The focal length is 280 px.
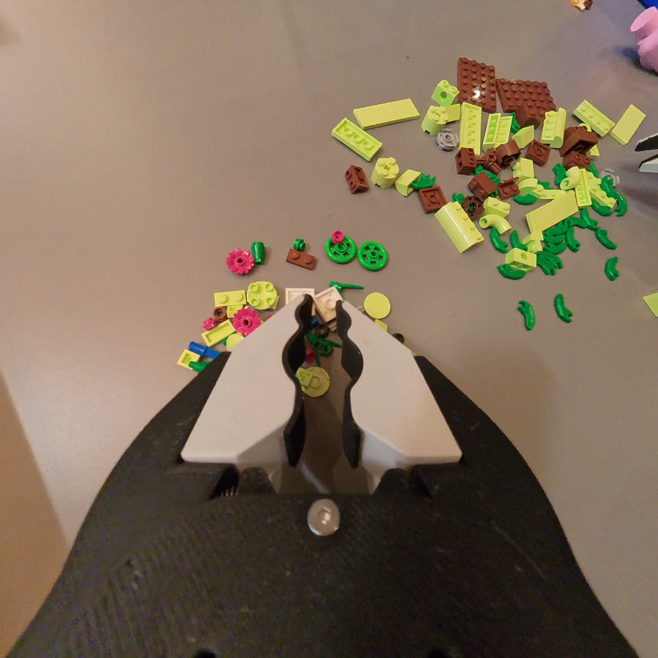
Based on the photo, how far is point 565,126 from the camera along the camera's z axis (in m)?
0.23

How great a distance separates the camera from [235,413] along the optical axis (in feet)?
0.24

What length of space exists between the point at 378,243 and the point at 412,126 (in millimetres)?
109

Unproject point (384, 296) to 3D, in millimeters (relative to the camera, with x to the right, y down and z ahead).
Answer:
(33, -19, 164)

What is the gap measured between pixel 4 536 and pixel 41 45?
10.83 inches

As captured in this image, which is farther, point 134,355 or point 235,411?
point 134,355

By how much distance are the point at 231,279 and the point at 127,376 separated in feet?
0.23

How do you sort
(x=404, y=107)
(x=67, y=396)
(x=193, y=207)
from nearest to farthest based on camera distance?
(x=67, y=396), (x=193, y=207), (x=404, y=107)

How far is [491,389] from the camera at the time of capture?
0.16 meters

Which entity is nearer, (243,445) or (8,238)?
(243,445)

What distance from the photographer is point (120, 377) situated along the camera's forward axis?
0.14 meters

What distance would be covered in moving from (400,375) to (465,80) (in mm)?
266

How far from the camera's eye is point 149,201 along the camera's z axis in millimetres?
160

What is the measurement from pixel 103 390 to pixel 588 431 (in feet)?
0.88

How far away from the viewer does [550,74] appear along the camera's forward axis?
247 mm

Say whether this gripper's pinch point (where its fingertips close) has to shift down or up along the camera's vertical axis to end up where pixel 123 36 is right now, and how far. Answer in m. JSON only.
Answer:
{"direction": "up", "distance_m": 0.182}

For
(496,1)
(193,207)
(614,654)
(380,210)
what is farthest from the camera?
(496,1)

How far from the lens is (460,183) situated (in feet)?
0.66

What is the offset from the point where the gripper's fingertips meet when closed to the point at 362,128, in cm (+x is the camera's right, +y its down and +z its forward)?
(2.4, -12.8, 4.3)

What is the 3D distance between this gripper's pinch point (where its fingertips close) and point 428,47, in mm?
249

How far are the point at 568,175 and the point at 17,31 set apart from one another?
38.6 cm

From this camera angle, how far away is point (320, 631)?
0.126 ft

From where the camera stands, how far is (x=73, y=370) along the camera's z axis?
0.433 feet

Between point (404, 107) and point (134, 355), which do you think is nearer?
point (134, 355)

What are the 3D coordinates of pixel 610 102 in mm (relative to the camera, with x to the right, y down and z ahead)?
(254, -204, 249)

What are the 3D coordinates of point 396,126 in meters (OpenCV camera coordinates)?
(0.050, -0.149, 0.204)

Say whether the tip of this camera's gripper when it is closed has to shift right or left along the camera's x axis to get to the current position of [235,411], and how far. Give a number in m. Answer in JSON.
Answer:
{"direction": "left", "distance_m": 0.025}
